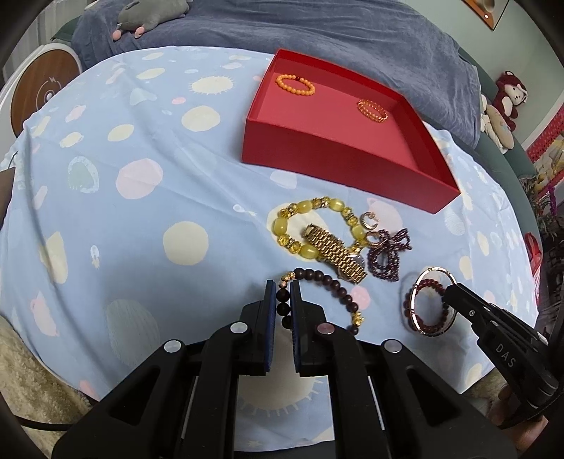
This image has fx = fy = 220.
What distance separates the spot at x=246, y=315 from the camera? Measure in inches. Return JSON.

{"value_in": 3.4}

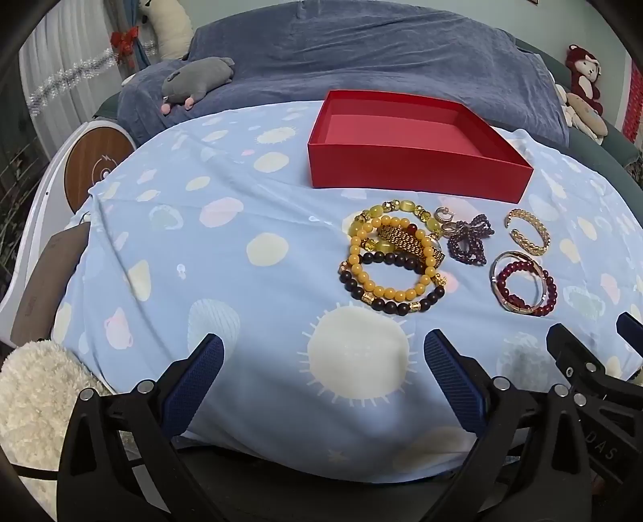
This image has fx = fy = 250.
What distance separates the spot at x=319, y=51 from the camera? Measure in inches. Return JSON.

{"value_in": 36.2}

